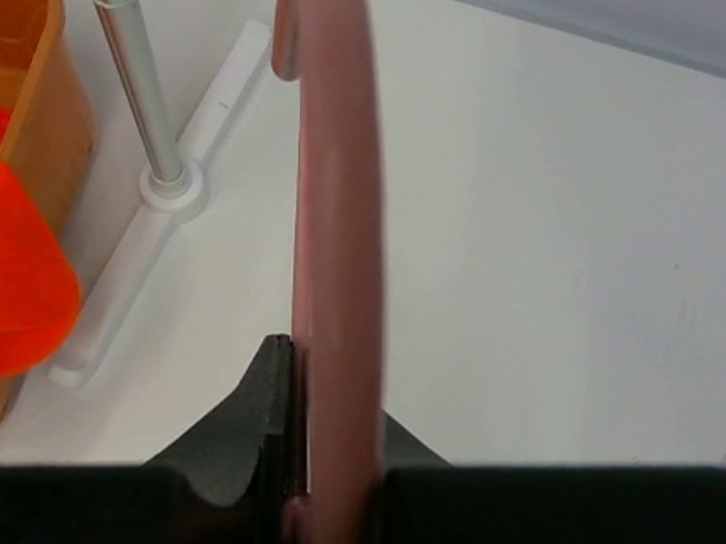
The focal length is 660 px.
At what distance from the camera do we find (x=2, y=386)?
0.472m

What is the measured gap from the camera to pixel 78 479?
0.103ft

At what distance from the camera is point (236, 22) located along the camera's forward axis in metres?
0.639

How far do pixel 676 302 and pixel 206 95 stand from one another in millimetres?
449

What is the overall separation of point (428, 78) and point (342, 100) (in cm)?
59.9

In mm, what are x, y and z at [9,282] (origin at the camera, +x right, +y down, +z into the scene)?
(-213, 6, 379)

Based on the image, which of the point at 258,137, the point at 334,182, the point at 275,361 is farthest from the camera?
the point at 258,137

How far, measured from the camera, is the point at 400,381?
1.756ft

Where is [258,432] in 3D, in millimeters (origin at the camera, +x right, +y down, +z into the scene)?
(-14, 22, 88)

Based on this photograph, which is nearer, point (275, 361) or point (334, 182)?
point (334, 182)

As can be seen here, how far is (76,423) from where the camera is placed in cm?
49.8

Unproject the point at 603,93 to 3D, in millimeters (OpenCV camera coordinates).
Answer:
(229, -171, 648)

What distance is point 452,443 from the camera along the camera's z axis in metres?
0.524

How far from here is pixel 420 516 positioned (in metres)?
0.032

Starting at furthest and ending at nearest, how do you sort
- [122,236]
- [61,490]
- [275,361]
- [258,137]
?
[258,137] > [122,236] > [275,361] > [61,490]

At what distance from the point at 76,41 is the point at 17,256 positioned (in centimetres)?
32.1

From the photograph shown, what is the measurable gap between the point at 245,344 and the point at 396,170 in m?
0.207

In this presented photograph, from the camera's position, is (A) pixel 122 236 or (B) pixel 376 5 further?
(B) pixel 376 5

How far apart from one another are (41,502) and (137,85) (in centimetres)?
41.0

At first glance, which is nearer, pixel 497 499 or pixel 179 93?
pixel 497 499

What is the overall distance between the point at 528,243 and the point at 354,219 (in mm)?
543

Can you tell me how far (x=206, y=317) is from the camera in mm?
536

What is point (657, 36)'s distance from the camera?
67.0cm
